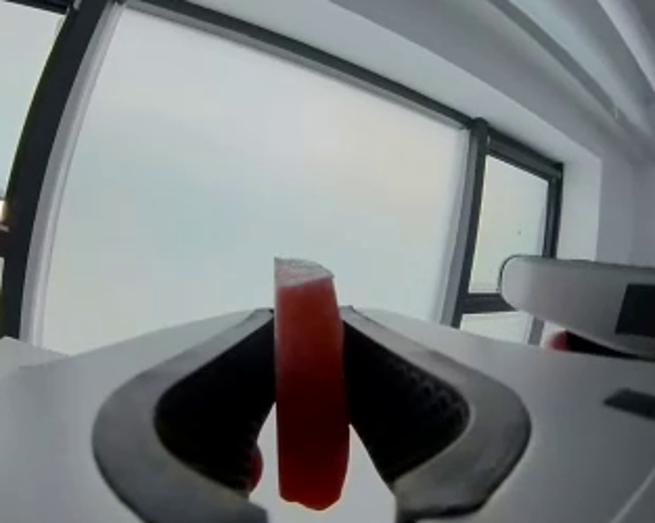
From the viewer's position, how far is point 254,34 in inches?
33.03

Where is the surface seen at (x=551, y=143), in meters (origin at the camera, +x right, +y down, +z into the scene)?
(1.246, -0.560, 1.465)

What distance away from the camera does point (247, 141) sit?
3.219ft

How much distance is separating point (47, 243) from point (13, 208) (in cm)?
15.2

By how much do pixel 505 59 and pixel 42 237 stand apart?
5.795ft

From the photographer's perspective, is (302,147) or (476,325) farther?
(476,325)

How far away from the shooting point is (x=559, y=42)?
2.856ft

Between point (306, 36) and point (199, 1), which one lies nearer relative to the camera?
point (199, 1)

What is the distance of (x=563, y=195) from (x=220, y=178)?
204.2 centimetres

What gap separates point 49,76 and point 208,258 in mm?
749

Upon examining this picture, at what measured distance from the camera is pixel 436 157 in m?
1.373

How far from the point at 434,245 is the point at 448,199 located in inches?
9.08

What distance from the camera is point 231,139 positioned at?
954 millimetres

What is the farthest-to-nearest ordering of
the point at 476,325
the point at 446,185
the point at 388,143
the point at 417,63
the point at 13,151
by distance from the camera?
the point at 476,325 → the point at 446,185 → the point at 388,143 → the point at 417,63 → the point at 13,151

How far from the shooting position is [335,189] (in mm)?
1173

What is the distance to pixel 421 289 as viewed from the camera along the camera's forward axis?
1.492 m

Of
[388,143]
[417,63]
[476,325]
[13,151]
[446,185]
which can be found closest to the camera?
[13,151]

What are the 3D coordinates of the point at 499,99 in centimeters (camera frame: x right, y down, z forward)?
(71.7, -60.9, 108.2)

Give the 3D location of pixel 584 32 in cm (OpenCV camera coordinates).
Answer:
(99.3, -74.9, 78.4)

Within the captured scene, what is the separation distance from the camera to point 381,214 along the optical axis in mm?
1293

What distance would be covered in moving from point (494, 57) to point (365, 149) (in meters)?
0.646

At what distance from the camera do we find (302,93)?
3.354ft

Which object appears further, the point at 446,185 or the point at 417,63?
the point at 446,185
